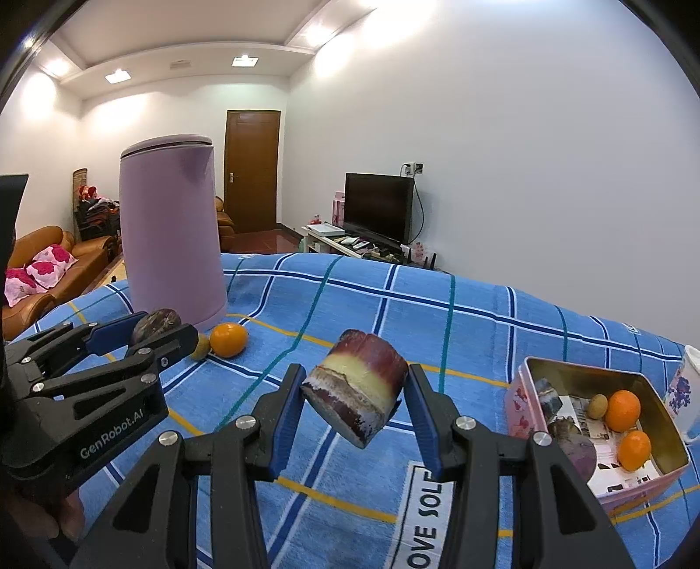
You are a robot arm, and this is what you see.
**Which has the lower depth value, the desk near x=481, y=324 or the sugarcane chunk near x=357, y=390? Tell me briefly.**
Should be the sugarcane chunk.

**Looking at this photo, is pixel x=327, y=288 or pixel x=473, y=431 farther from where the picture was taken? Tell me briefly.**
Pixel x=327, y=288 sits farther back.

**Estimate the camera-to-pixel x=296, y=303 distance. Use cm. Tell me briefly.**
Around 32.5 centimetres.

